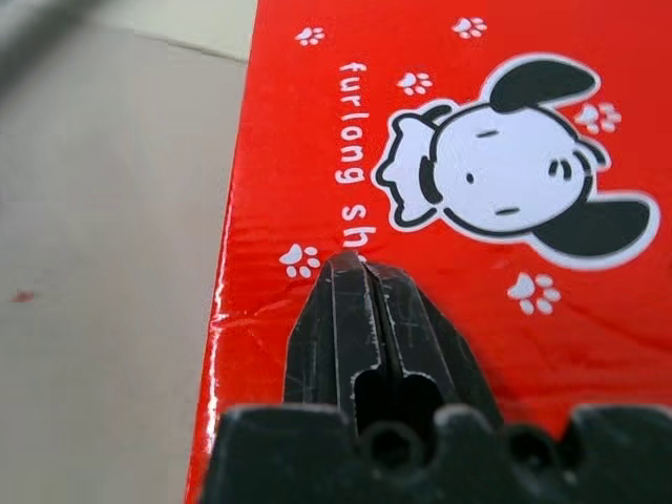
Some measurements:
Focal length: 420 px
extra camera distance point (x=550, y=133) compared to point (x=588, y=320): 2.3 centimeters
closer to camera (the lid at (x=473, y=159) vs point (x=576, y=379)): point (x=576, y=379)
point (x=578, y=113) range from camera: 12.0 centimeters
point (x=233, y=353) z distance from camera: 10.5 centimeters
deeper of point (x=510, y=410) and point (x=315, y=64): point (x=315, y=64)
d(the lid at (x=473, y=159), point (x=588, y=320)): 5.3 centimeters
